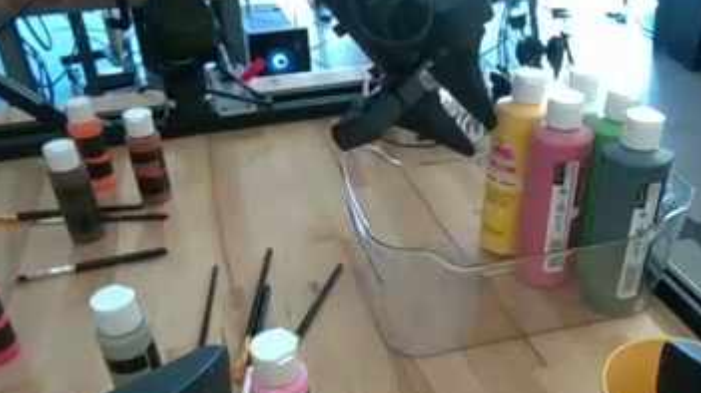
If the yellow paint bottle at [520, 110] must leave the photo by the nearest side, which way does it travel, right or left? Answer in JSON.
Answer: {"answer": "right"}
If the photo were mistakenly rotated 180 degrees and then flipped top-to-bottom, which side of centre would the yellow paint bottle at [520, 110] be on, right or left? Answer in JSON.
Answer: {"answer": "left"}
